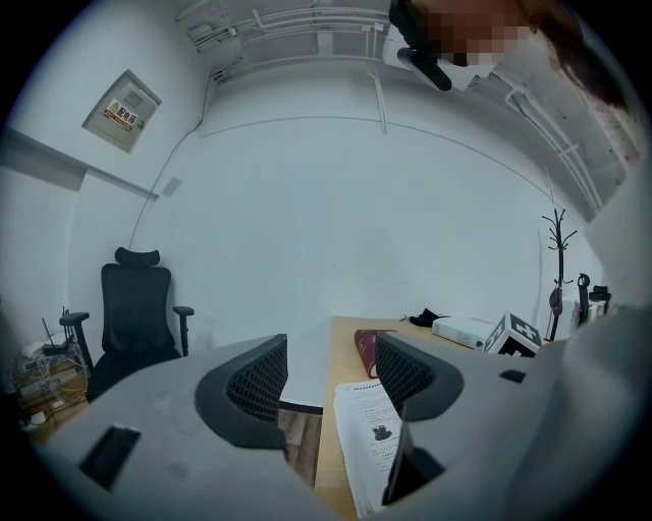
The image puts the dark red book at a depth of 43.9 centimetres.
